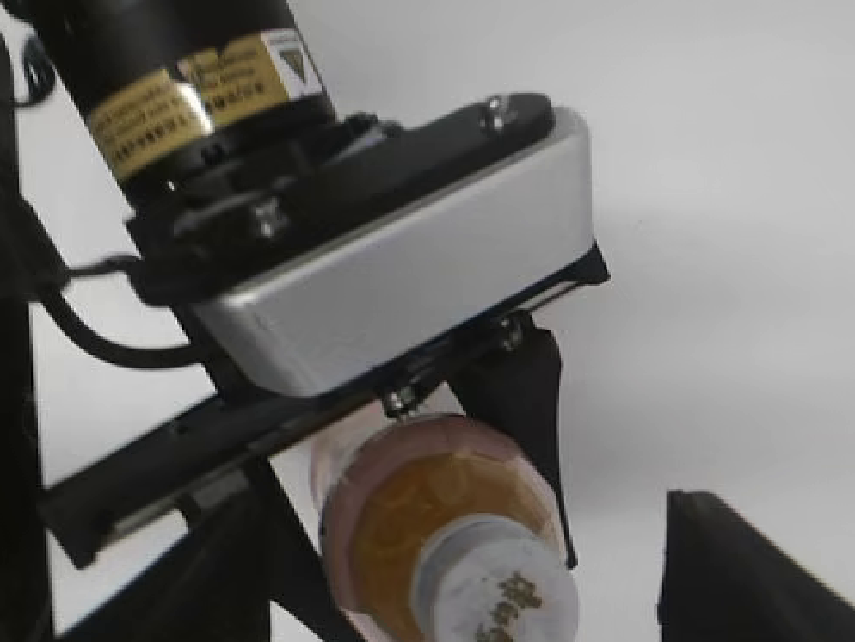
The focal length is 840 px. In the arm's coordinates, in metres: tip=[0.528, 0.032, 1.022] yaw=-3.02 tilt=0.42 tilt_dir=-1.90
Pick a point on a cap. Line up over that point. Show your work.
Cap: at (494, 623)
Where the gripper would land: (398, 468)
Error right in the image ≈ 0.011 m
Error up in the image ≈ -0.023 m
Image right, in the arm's axes = (cos(yaw), sin(yaw)) = (cos(-3.02), sin(-3.02)) = (-0.993, -0.121)
Image up, in the arm's axes = (-sin(yaw), cos(yaw)) = (0.121, -0.993)
Move = error right × image right + error up × image up = 0.011 × (-0.993, -0.121) + (-0.023) × (0.121, -0.993) = (-0.014, 0.022) m
New position = tip + move = (0.528, 0.032) + (-0.014, 0.022) = (0.514, 0.054) m
Distance to move = √((-0.014)² + 0.022²) = 0.026 m
Lined up before the move (within 0.02 m)? 0.026 ≥ 0.02, so no
